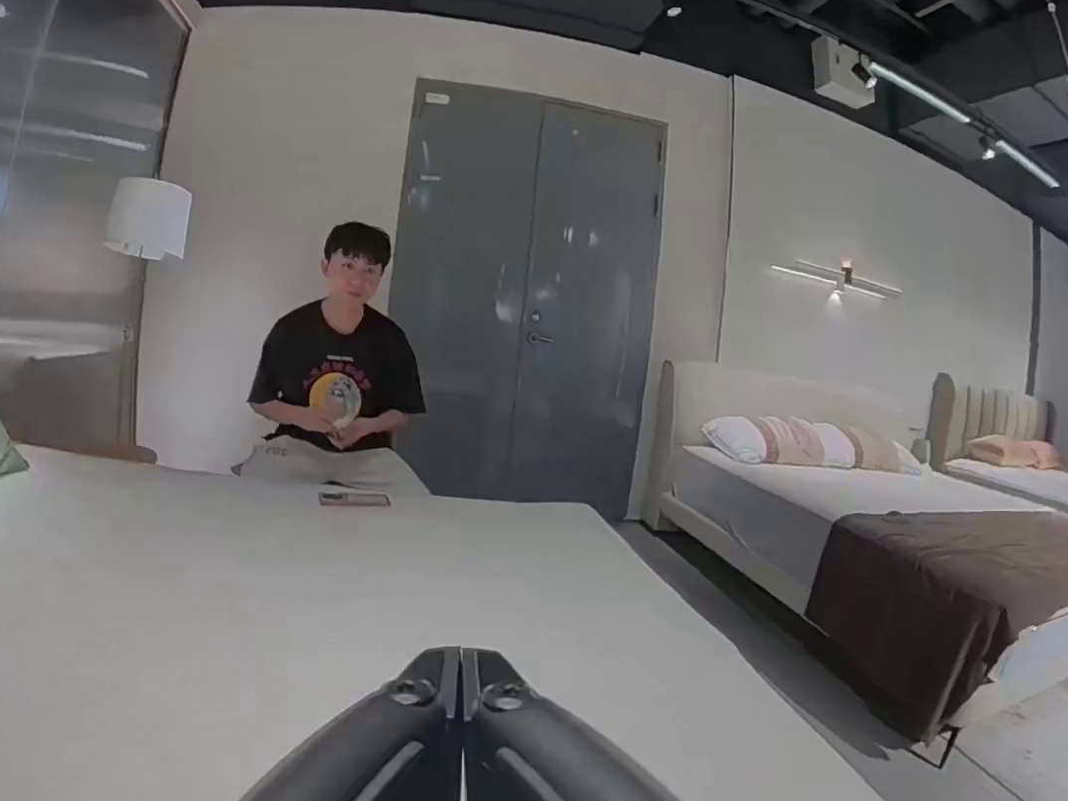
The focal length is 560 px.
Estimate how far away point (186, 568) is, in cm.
78.2
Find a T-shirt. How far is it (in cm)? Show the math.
Location: (361, 372)
Opposite edges: (264, 343), (420, 382)
Size in the image = √((420 - 264)² + (382 - 343)²) = 161 px
Real size ≈ 49.8 cm
Distance = focal length × real size / size in the image = 560 × 49.8 / 161 = 173.2 cm
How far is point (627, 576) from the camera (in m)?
0.981
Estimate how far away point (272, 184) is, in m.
2.688
